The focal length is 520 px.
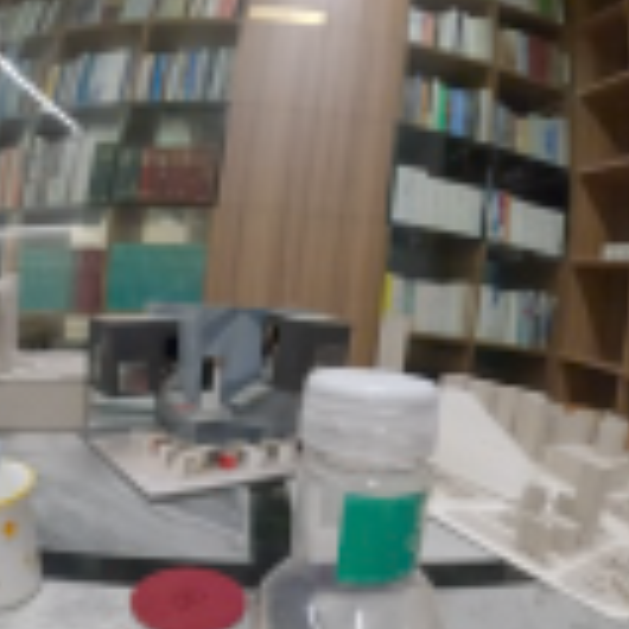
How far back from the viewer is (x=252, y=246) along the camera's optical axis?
7.280 feet

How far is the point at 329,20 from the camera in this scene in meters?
2.24

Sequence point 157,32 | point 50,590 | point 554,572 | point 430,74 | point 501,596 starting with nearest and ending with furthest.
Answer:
point 50,590 → point 501,596 → point 554,572 → point 157,32 → point 430,74

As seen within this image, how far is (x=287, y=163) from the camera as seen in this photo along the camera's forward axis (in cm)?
223.3

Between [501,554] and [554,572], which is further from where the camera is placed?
[501,554]

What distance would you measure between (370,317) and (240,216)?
719 millimetres

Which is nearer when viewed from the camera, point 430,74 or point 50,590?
point 50,590

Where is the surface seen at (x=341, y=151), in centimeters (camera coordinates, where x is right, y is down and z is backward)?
(11.0, -74.6, -226.2)

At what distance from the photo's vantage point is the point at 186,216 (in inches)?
87.65

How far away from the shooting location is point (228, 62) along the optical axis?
7.182 ft

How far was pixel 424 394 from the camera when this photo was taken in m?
0.15

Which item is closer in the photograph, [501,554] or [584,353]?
[501,554]

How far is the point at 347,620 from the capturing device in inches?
5.08

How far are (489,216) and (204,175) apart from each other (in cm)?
133.4

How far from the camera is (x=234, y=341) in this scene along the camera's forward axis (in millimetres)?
652

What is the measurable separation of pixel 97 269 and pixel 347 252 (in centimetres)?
108.9

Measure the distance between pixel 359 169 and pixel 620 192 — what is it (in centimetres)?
141.0

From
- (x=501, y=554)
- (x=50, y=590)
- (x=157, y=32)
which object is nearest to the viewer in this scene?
(x=50, y=590)

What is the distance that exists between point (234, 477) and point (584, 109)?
8.927ft

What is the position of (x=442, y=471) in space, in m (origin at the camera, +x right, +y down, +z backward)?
(0.179, 0.214, -0.684)

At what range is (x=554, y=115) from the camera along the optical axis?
101.68 inches

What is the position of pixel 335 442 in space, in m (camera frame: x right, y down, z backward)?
(0.006, 0.035, -0.140)

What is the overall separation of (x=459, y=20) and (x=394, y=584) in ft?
9.37
